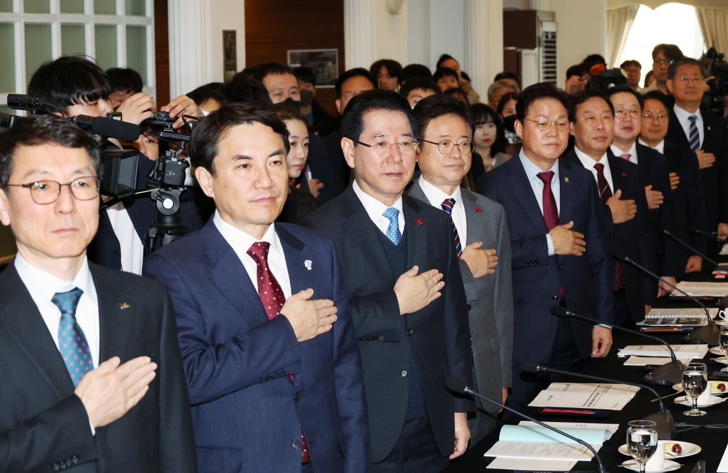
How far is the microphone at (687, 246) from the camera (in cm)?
472.7
